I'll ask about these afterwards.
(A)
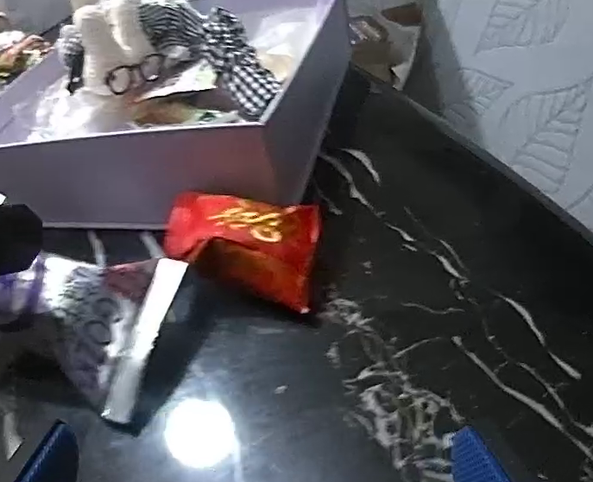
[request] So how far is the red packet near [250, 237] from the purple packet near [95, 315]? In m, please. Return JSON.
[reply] {"answer_m": 0.067}
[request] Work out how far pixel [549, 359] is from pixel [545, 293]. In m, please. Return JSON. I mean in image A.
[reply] {"answer_m": 0.033}
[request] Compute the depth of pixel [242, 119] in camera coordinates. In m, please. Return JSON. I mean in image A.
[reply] {"answer_m": 0.326}
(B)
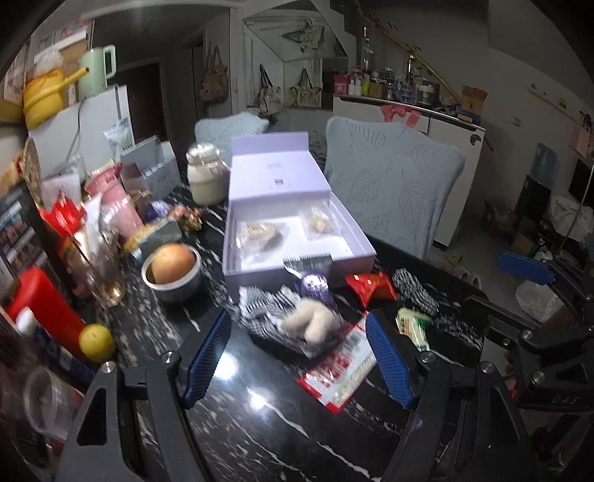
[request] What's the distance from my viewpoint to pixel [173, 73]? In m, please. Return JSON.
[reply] {"answer_m": 2.262}
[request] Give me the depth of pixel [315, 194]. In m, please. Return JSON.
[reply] {"answer_m": 0.483}
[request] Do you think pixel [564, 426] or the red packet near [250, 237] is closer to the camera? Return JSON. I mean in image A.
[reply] {"answer": "pixel [564, 426]"}
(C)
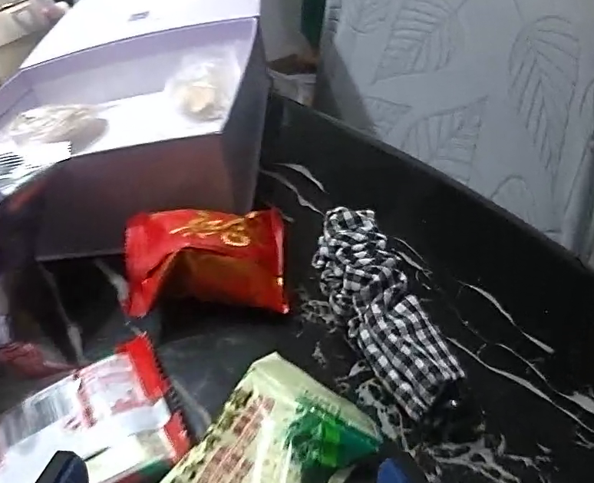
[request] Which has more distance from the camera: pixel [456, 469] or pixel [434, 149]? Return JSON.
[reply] {"answer": "pixel [434, 149]"}
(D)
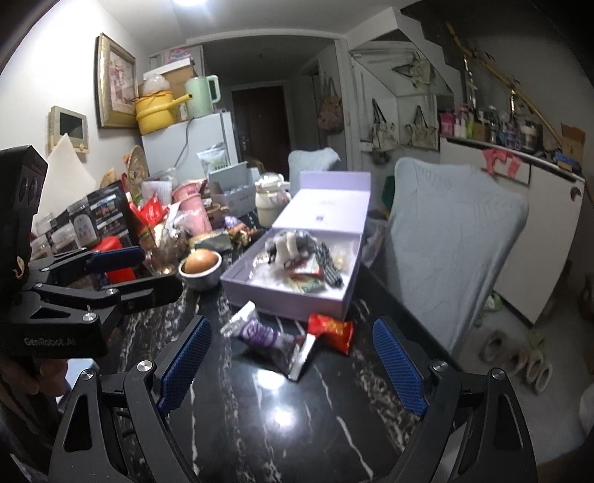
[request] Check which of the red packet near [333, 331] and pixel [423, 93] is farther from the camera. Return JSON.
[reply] {"answer": "pixel [423, 93]"}
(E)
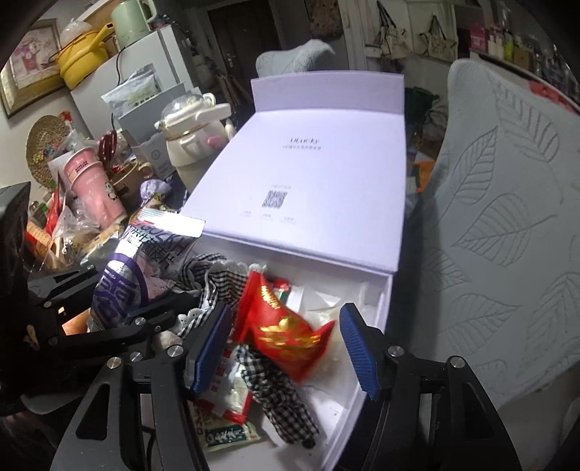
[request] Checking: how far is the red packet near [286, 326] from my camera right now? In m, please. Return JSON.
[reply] {"answer_m": 0.122}
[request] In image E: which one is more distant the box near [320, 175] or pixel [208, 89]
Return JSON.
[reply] {"answer": "pixel [208, 89]"}
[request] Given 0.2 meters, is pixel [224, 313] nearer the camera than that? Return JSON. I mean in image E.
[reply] {"answer": true}
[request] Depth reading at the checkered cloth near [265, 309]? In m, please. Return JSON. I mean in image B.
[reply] {"answer_m": 0.246}
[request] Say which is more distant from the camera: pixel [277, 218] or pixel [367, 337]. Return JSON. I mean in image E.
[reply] {"answer": "pixel [277, 218]"}
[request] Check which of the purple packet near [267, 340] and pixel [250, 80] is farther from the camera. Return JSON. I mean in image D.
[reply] {"answer": "pixel [250, 80]"}
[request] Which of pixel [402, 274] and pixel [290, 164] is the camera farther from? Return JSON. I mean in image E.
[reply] {"answer": "pixel [402, 274]"}
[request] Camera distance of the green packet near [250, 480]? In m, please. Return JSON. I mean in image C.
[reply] {"answer_m": 0.121}
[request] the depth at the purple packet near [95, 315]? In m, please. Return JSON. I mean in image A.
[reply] {"answer_m": 0.187}
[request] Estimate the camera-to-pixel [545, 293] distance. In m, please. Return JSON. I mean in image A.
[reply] {"answer_m": 0.201}
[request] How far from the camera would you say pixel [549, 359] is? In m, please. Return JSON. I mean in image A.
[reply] {"answer_m": 0.178}
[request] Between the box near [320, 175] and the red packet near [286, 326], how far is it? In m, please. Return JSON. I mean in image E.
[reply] {"answer_m": 0.140}
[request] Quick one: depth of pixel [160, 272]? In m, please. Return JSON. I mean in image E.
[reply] {"answer_m": 0.132}
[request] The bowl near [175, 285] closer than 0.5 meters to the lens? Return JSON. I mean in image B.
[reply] {"answer": true}
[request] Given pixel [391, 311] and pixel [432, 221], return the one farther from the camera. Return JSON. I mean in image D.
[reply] {"answer": "pixel [432, 221]"}
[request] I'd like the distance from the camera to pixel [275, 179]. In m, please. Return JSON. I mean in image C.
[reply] {"answer_m": 0.267}
